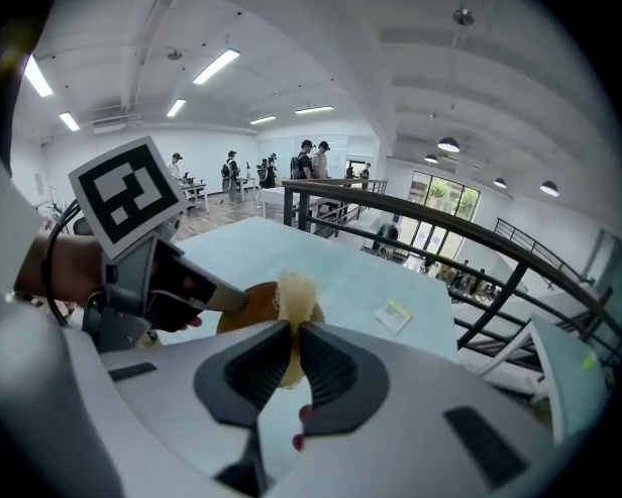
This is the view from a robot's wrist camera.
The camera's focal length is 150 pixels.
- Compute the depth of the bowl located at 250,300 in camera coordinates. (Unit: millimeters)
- 167 millimeters.
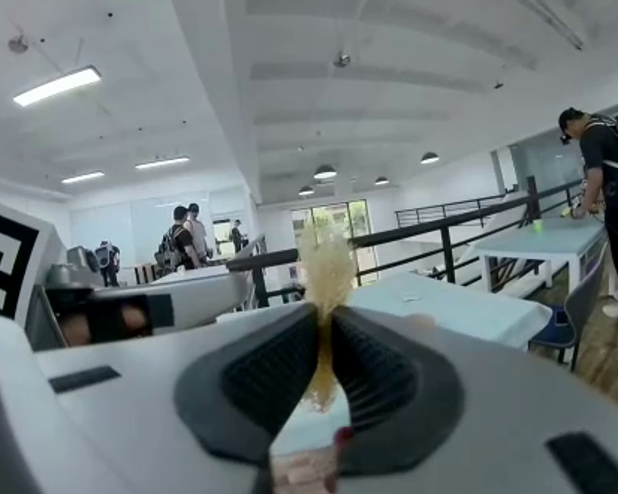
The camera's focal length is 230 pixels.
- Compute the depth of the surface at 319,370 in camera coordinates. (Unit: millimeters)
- 123 millimeters.
